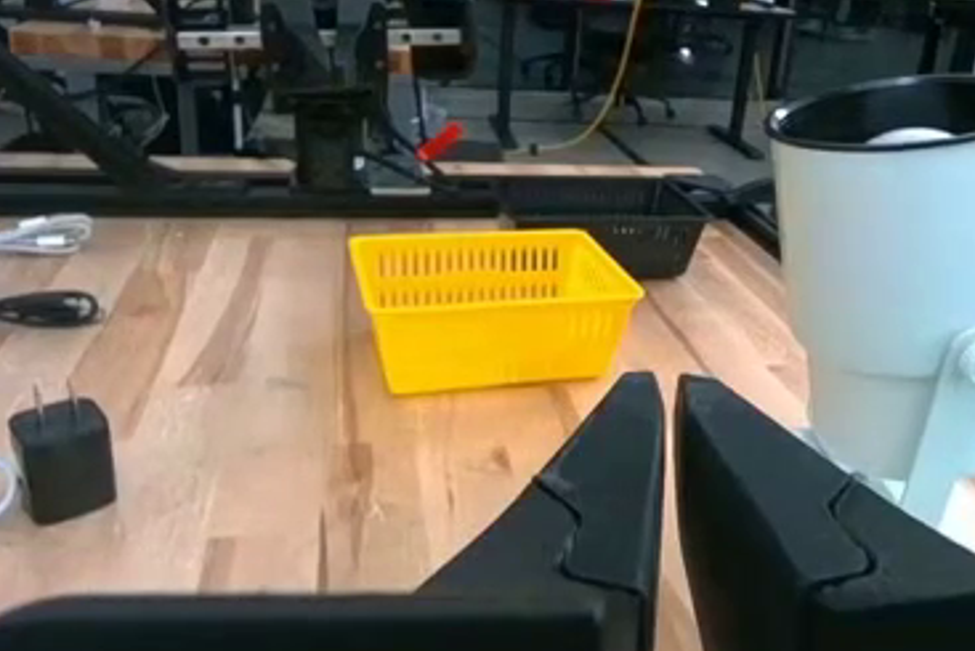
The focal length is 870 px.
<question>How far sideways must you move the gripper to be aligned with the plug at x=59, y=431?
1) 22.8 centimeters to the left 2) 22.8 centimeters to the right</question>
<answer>1</answer>
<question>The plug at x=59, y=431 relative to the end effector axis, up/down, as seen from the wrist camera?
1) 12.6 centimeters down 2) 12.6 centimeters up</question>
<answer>1</answer>
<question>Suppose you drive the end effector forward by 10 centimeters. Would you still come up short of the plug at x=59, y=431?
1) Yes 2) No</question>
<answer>1</answer>
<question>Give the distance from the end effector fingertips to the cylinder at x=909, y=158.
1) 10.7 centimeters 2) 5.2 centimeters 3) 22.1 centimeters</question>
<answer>3</answer>
